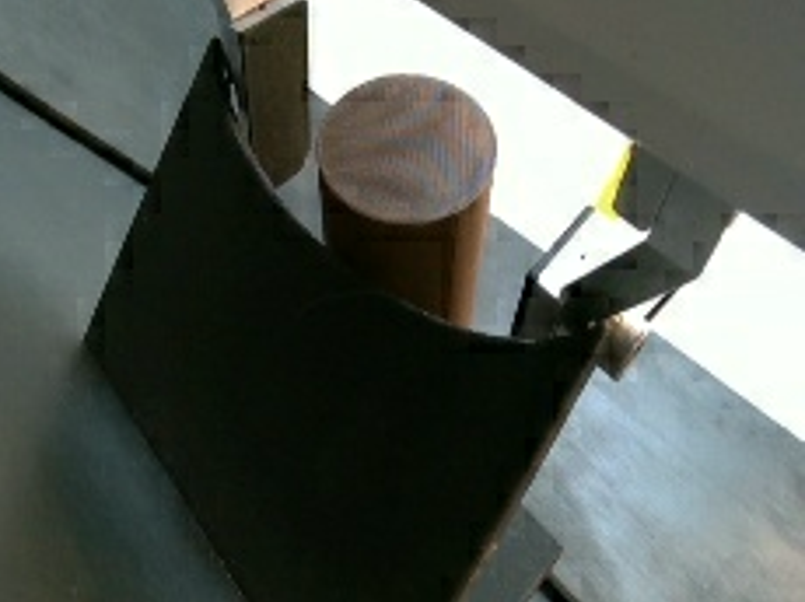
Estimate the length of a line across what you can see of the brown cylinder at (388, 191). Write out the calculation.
True size ≈ 3.6 cm
Edge pixels: (321, 180), (487, 208)
Size in pixels = √((487 − 321)² + (208 − 180)²) = 168 px
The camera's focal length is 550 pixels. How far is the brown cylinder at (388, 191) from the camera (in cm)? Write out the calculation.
Distance = focal length × true size ÷ size in pixels = 550 × 3.6 ÷ 168 = 11.8 cm
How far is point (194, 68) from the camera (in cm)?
48.2
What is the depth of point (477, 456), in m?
0.10
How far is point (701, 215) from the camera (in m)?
0.08
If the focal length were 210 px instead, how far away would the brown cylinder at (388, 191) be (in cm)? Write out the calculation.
Distance = focal length × true size ÷ size in pixels = 210 × 3.6 ÷ 168 = 4.5 cm
